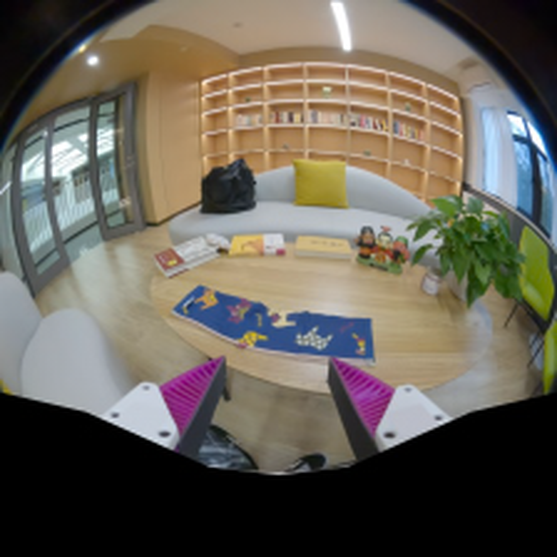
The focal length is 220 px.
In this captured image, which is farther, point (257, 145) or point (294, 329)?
point (257, 145)

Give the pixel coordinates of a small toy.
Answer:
(379, 247)

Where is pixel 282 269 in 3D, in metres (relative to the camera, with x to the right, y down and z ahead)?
(0.011, -0.025, 0.695)

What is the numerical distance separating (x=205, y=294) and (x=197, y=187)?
302.2cm

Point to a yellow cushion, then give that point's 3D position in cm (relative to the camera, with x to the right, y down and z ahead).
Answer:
(322, 182), at (31.7, -69.9, 147.5)

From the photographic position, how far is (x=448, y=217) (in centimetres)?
43.5

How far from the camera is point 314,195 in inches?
59.43

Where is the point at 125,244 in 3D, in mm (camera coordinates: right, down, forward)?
(-1800, -385, 2065)

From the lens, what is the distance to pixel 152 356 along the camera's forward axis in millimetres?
912

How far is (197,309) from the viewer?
1.720 ft

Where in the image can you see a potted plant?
(468, 244)

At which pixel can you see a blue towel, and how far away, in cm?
[274, 324], 48.5 cm

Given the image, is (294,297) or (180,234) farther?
(180,234)

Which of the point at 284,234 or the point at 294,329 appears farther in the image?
the point at 284,234

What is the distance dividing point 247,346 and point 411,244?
105.8cm

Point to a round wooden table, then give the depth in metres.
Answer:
(401, 299), 0.565 metres

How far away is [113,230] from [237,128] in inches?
90.30

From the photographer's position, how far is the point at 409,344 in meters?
0.426

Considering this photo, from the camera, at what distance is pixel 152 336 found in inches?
40.39

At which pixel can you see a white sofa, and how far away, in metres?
(374, 205), 1.525 metres

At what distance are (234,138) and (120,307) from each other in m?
2.848

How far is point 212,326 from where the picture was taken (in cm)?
47.7

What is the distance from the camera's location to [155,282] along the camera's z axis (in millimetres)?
634
